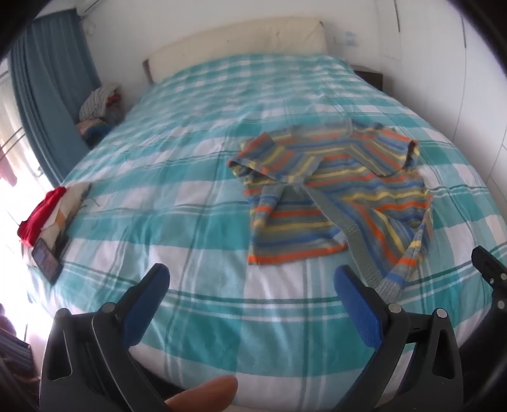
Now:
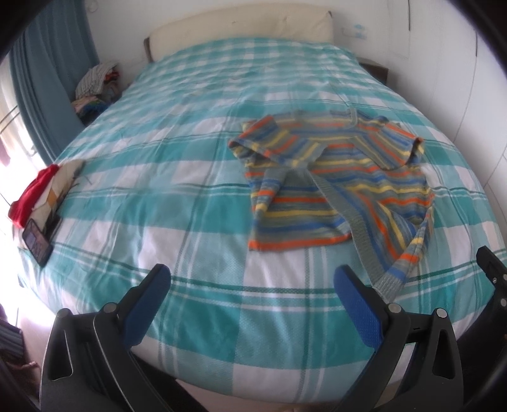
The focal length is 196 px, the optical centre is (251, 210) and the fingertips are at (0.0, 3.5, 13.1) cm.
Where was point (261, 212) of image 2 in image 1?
[259, 227]
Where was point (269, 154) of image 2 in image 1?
[266, 171]
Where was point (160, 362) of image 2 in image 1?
[166, 373]
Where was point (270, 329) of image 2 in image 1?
[270, 338]
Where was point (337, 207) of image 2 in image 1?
[332, 218]
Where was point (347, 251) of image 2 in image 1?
[344, 259]
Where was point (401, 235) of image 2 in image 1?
[399, 240]
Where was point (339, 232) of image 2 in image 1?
[335, 242]
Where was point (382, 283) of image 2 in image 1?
[380, 288]
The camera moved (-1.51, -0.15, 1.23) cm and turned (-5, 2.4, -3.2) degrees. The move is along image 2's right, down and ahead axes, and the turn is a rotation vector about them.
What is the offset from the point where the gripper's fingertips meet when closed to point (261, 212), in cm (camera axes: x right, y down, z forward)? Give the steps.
Same point in image 1: (259, 227)
Lens distortion: small
Without the rotation = (259, 227) rotated by (5, -2.4, 3.2) degrees = (250, 210)
Shift in x = 250 − 261 = -11 px
Pixels from centre = 250 − 251 = -1 px
Depth = (focal length × move right − pixels from centre × move ahead) ÷ shift = (196 × (-1.51) − (-1) × 1.23) ÷ (-11) = (-295.96 − (-1.23)) ÷ (-11) = -294.73 ÷ (-11) = 26.8 cm
Right of the camera = (x − centre x) × depth ÷ focal length = (261 − 251) × 26.8 ÷ 196 = 1.4 cm
Down from the camera = (y − centre y) × depth ÷ focal length = (212 − 210) × 26.8 ÷ 196 = 0.3 cm
Offset = (right, down, depth) − fingertips = (1.4, 0.3, 26.8) − (0.0, 3.5, 13.1) = (1.4, -3.2, 13.7) cm
Would closing now pinch that exact spot? no
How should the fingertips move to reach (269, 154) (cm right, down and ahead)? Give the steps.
Same point in image 1: (266, 171)
Lens distortion: small
Without the rotation = (266, 171) rotated by (5, -2.4, 3.2) degrees = (261, 154)
Shift in x = 261 − 269 = -8 px, too small to triangulate
Estimated depth ≈ 34.6 cm
Right of the camera ≈ 3.3 cm
Down from the camera ≈ -10.2 cm
Offset = (right, down, depth) − fingertips = (3.3, -10.2, 34.6) − (0.0, 3.5, 13.1) = (3.3, -13.7, 21.5) cm
Would closing now pinch that exact spot? no
